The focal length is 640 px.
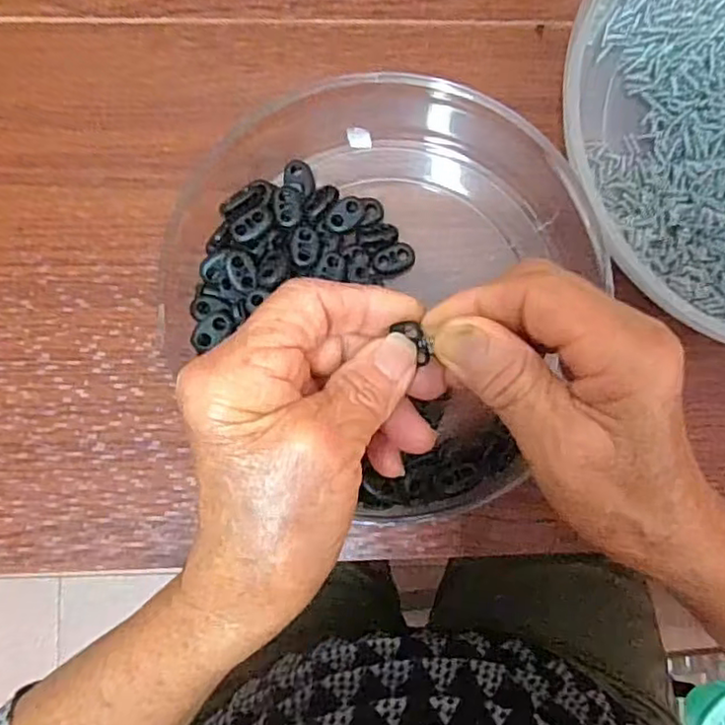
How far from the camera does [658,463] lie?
7.27 inches

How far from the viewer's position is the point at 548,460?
0.19 m

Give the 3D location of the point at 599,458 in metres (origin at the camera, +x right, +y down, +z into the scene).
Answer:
(0.073, 0.030, 0.186)

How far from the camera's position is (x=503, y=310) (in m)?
0.21

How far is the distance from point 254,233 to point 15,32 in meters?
0.18

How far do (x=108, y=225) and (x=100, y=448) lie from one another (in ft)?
0.38

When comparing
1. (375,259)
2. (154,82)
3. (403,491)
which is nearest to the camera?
(403,491)

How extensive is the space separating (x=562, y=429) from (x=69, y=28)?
34.9 cm

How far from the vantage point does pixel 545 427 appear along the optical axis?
0.19 meters

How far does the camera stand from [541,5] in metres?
0.36

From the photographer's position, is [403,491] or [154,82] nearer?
[403,491]

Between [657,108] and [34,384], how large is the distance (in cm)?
34.8

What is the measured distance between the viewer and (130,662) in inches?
8.53

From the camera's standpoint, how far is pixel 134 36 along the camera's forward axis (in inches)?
14.66

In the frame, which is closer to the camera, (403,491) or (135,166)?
(403,491)

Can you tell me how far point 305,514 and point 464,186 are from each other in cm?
22.0

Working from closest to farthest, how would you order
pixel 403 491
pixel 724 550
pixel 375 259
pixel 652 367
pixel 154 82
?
pixel 652 367, pixel 724 550, pixel 403 491, pixel 375 259, pixel 154 82

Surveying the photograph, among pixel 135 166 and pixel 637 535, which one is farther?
pixel 135 166

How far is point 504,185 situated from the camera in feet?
1.12

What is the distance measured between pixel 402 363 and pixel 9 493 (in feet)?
0.76

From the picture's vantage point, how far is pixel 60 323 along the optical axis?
35.0 centimetres

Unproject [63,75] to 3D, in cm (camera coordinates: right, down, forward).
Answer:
(-15.5, -15.0, 36.8)

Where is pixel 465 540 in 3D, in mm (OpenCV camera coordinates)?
(54, 92, 320)
